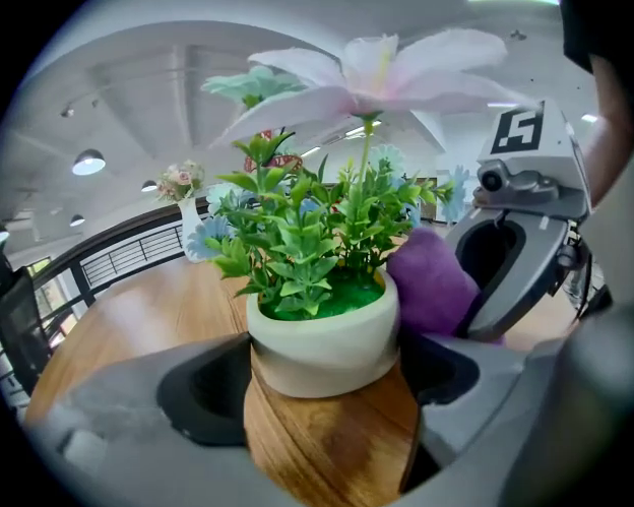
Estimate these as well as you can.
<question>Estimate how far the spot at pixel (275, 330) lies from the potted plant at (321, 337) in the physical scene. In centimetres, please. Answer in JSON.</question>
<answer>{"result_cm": 2.2}</answer>
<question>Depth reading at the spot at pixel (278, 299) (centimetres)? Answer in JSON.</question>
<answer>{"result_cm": 8.0}</answer>
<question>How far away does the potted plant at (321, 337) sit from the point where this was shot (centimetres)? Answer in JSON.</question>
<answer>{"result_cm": 6.2}</answer>
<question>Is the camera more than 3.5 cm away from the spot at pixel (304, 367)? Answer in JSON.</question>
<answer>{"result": true}</answer>
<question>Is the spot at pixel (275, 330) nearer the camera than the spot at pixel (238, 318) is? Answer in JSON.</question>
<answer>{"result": true}</answer>
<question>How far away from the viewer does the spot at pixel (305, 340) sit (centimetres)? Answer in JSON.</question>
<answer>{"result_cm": 6.3}</answer>
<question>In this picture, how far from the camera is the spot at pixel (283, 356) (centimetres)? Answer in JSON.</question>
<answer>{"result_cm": 6.6}</answer>
